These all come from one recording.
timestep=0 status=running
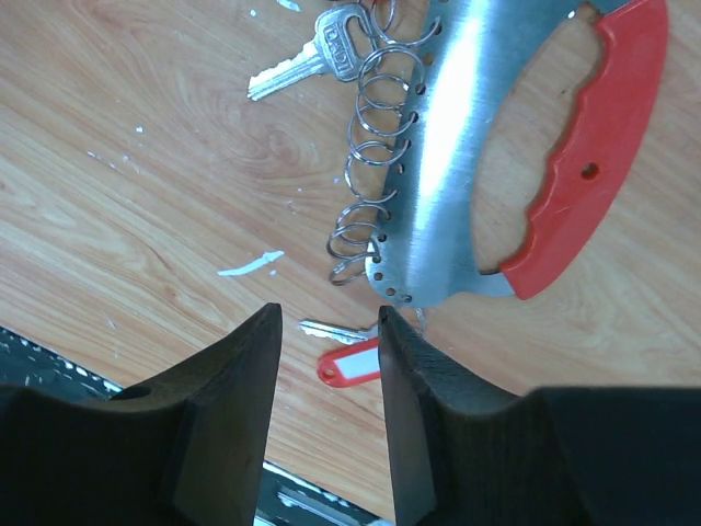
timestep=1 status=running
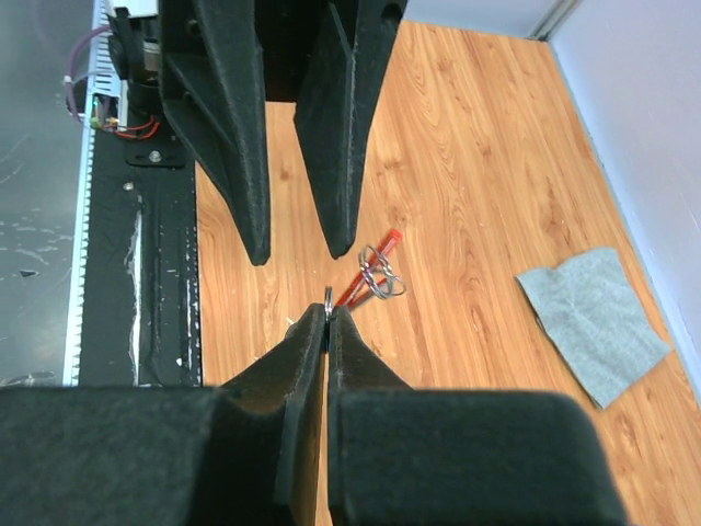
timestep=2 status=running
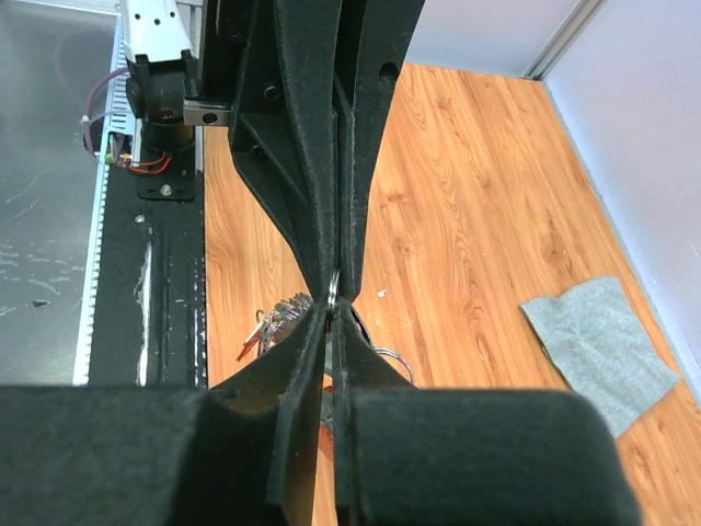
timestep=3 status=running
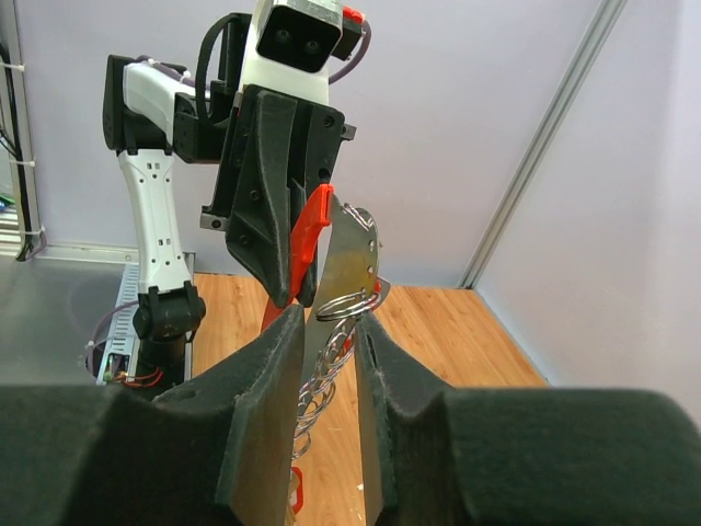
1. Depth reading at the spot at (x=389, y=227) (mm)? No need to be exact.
1027
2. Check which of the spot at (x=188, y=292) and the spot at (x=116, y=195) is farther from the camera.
spot at (x=116, y=195)
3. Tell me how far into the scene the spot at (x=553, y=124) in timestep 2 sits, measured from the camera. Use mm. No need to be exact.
872
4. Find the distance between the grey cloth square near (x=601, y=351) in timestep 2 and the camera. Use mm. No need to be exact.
610
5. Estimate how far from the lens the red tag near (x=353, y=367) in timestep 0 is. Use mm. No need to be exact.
213
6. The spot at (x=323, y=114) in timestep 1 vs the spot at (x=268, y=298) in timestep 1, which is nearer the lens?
spot at (x=323, y=114) in timestep 1
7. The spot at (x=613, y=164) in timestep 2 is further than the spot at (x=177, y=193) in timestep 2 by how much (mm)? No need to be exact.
241
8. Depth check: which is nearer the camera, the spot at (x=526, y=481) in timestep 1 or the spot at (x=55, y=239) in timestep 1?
spot at (x=526, y=481) in timestep 1
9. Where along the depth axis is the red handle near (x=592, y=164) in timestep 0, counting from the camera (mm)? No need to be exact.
162
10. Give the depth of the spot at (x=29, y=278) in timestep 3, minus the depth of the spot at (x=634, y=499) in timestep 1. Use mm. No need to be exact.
193
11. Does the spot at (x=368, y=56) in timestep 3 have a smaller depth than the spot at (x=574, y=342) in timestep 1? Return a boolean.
false
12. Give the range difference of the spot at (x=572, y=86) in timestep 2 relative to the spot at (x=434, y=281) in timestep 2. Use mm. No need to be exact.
274
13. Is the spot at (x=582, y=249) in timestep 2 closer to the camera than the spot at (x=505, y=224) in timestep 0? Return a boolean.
false
